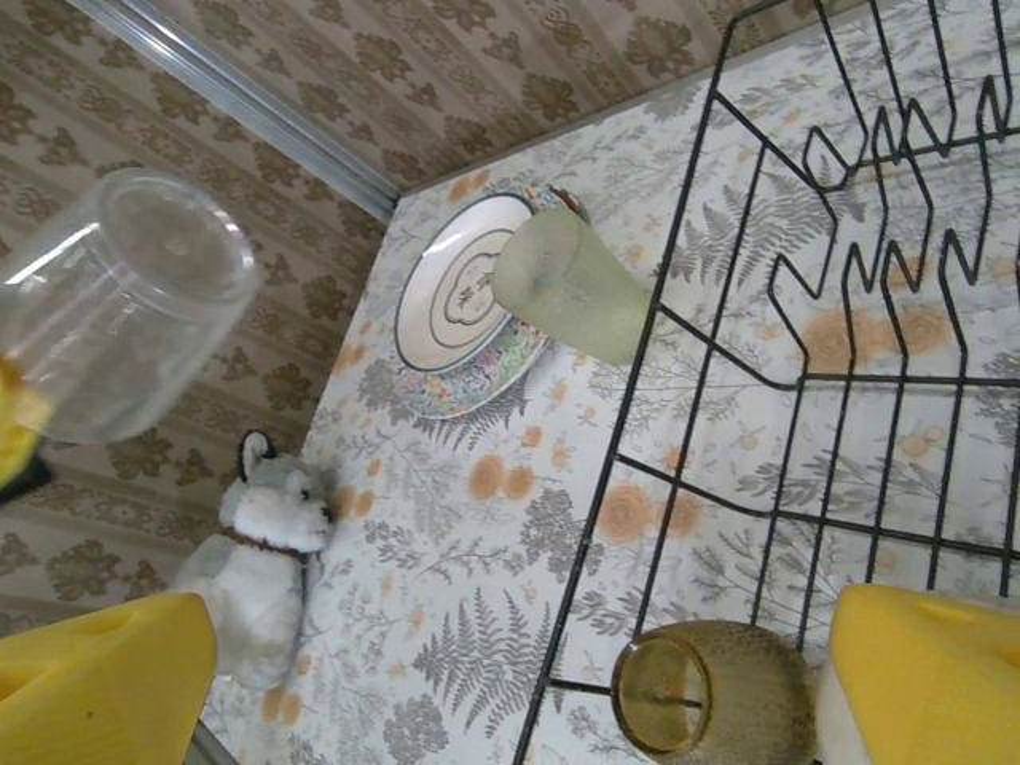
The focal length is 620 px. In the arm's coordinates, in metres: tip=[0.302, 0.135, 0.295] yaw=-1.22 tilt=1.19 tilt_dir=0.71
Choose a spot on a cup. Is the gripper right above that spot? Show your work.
Cup: at (558, 278)
Spot straight below the gripper: (951, 741)
Offset right in the picture ≈ -0.102 m
Offset up in the picture ≈ 0.254 m
Picture right, in the arm's axes = (cos(yaw), sin(yaw)) = (cos(-1.22), sin(-1.22)) = (0.344, -0.939)
Picture up, in the arm's axes = (-sin(yaw), cos(yaw)) = (0.939, 0.344)
Move = offset right × picture right + offset up × picture up = -0.102 × (0.344, -0.939) + 0.254 × (0.939, 0.344) = (0.203, 0.183) m
New position = tip + move = (0.302, 0.135) + (0.203, 0.183) = (0.505, 0.318) m
Length of the move = √(0.203² + 0.183²) = 0.273 m
Lined up (within 0.02 m)? 0.273 ≥ 0.02, so no
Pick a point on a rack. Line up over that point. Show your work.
Rack: at (915, 136)
Spot straight below the gripper: (951, 741)
Offset right in the picture ≈ 0.104 m (as if seen from straight overhead; perspective puts the point's pixel left of the landing spot)
Offset up in the picture ≈ 0.325 m
Picture right, in the arm's axes = (cos(yaw), sin(yaw)) = (cos(-1.22), sin(-1.22)) = (0.344, -0.939)
Picture up, in the arm's axes = (-sin(yaw), cos(yaw)) = (0.939, 0.344)
Move = offset right × picture right + offset up × picture up = 0.104 × (0.344, -0.939) + 0.325 × (0.939, 0.344) = (0.341, 0.014) m
New position = tip + move = (0.302, 0.135) + (0.341, 0.014) = (0.643, 0.149) m
Length of the move = √(0.341² + 0.014²) = 0.341 m
Lined up before the move (within 0.02 m)? 0.341 ≥ 0.02, so no
